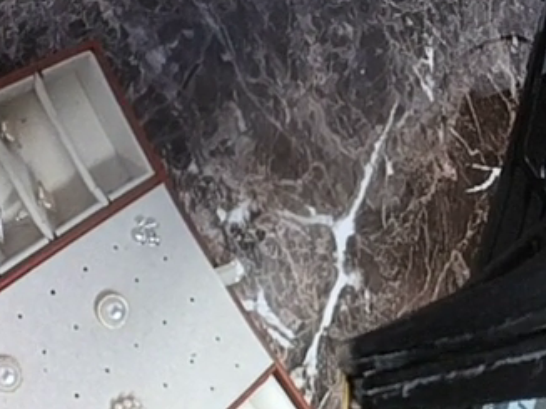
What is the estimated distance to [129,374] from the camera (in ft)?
0.647

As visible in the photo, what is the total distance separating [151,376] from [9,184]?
3.39 inches

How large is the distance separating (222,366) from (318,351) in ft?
0.246

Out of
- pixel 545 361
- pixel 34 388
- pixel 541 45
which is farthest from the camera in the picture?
pixel 541 45

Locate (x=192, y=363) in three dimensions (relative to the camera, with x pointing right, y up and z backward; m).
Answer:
(-0.031, -0.061, -0.213)

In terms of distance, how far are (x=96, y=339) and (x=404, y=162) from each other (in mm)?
225

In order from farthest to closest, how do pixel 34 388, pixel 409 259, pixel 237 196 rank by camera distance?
pixel 409 259 > pixel 237 196 > pixel 34 388

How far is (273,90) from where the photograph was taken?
0.290 m

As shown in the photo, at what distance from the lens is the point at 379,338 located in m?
0.092

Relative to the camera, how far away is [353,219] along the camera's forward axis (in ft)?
1.023

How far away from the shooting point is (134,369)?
198 millimetres

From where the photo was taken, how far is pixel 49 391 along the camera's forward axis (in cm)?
17.8

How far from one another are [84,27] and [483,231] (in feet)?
0.982

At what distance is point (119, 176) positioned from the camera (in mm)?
210

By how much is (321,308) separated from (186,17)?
158 mm

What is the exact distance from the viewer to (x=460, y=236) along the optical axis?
0.373m

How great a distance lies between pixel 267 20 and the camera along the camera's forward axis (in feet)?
0.971

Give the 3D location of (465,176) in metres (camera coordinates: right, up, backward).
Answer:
(0.135, 0.019, -0.389)

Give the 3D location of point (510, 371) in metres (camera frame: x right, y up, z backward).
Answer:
(0.037, -0.028, -0.084)

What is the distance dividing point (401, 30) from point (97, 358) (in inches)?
11.38

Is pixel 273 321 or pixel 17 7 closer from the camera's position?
pixel 17 7

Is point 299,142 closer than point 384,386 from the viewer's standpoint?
No

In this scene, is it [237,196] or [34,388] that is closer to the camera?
[34,388]
